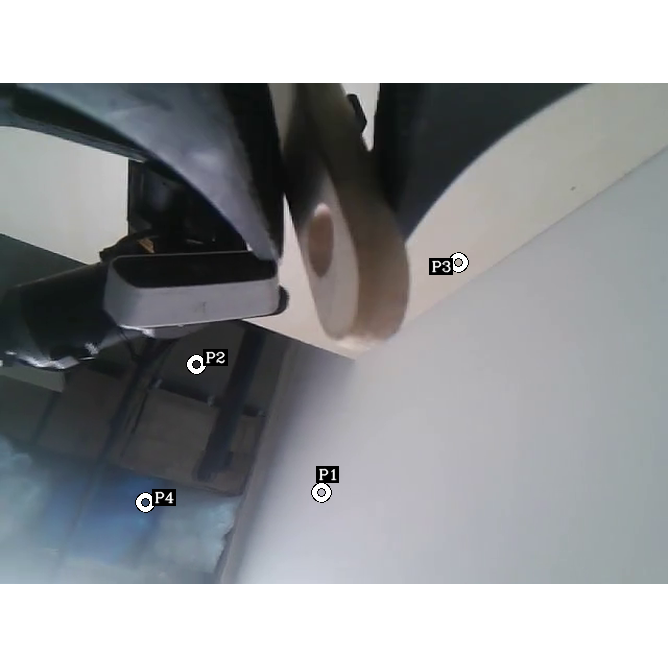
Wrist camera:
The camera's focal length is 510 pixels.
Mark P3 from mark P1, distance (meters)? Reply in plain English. The estimated distance from mark P1 to mark P3 is 0.46 meters.
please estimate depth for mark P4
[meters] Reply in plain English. The camera's distance to mark P4 comes out to 2.14 meters.
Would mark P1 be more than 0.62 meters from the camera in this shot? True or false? True.
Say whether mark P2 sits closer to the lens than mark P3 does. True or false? False.
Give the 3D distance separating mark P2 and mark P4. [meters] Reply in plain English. distance from mark P2 to mark P4 is roughly 1.00 meters
